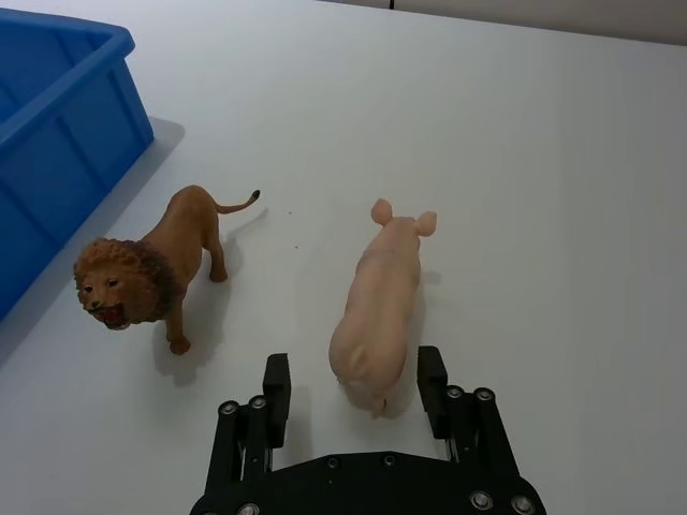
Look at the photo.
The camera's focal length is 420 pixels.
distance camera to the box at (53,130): 21 centimeters
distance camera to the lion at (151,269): 16 centimeters
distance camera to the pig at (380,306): 17 centimeters
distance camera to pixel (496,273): 23 centimeters
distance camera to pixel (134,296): 15 centimeters
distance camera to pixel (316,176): 28 centimeters
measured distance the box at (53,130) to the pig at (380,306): 19 centimeters
